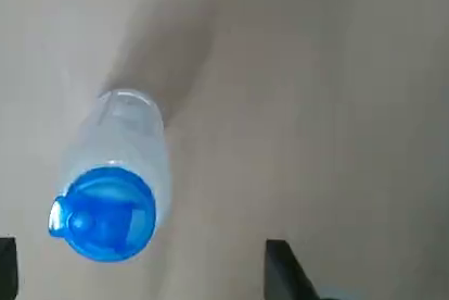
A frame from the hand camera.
> How wide does the blue cap at 104,214 measure, in cm?
about 6.3 cm
